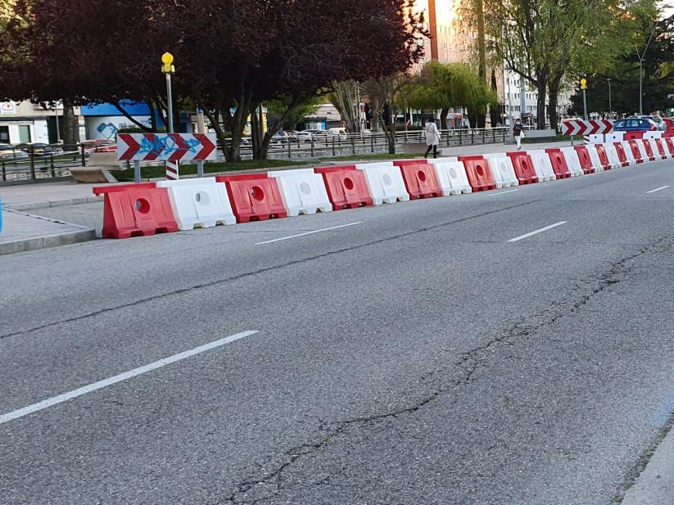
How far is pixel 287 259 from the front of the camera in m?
11.6

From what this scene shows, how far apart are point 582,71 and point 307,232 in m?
52.8

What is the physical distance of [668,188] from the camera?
68.7 ft

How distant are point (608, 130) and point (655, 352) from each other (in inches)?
1455

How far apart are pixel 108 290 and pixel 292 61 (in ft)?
74.9

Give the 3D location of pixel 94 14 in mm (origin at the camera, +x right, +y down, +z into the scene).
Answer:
(-7521, -7402, 30738)

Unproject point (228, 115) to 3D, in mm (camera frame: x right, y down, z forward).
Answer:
(-3930, -4980, 35923)

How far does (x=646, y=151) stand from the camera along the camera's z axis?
36137 mm

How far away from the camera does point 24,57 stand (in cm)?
3549

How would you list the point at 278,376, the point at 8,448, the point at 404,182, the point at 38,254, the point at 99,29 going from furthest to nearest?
the point at 99,29 > the point at 404,182 > the point at 38,254 > the point at 278,376 > the point at 8,448

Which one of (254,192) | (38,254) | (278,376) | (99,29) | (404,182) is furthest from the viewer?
(99,29)

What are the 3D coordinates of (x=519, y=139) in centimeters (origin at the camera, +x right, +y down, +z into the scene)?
(884, -547, 4730)

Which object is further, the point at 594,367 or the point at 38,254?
the point at 38,254

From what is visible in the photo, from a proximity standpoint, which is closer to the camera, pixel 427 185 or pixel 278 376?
pixel 278 376

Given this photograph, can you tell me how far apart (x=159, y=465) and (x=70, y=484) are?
0.41 m

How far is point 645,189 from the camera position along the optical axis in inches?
828

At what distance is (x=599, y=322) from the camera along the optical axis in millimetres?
7645

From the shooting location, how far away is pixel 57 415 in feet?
18.1

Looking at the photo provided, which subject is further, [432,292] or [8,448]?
[432,292]

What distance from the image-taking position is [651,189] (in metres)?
20.9

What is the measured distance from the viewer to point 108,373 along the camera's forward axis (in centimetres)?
639

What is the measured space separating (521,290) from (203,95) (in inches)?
1085

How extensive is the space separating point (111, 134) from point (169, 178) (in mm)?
46608
